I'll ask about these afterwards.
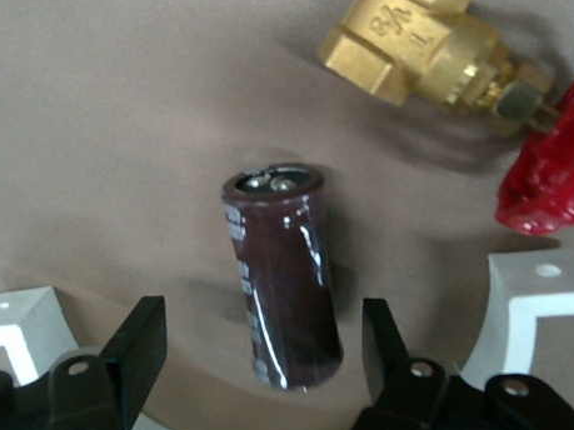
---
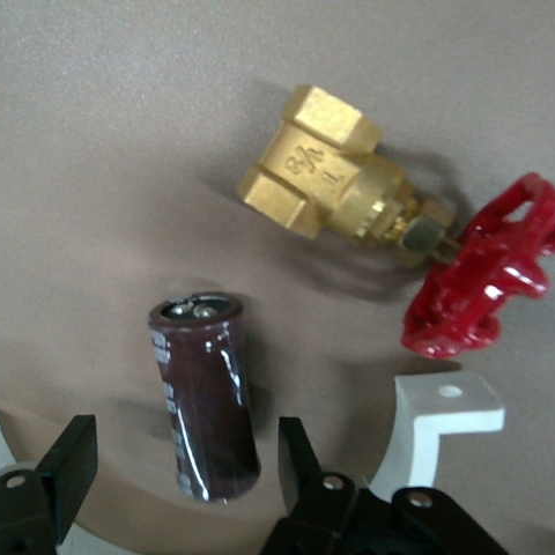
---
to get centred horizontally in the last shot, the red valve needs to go left.
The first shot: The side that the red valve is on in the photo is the right.
